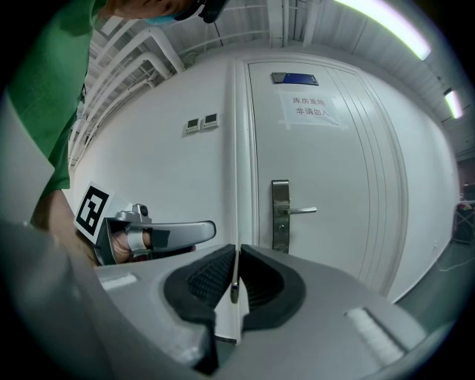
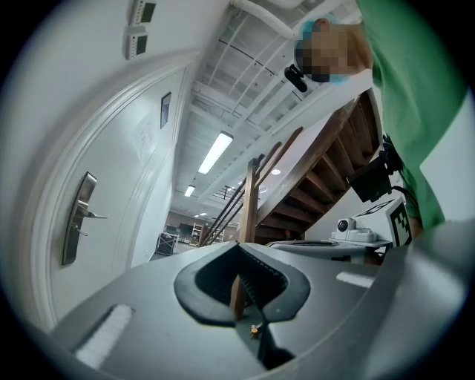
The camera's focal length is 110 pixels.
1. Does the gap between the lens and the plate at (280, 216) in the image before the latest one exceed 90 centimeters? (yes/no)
no
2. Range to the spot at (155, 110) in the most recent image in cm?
approximately 48.2 centimeters
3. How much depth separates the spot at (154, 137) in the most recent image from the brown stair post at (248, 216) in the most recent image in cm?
approximately 72.2 centimeters
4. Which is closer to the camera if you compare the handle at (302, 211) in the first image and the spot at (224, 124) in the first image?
the handle at (302, 211) in the first image
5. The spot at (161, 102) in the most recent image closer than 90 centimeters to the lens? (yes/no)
yes
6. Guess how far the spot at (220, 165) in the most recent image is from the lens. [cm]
approximately 233.4 centimeters
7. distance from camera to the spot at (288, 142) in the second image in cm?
approximately 122.9 centimeters
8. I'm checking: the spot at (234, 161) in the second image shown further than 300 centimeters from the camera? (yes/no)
no
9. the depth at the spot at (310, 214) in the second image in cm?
approximately 173.4 centimeters
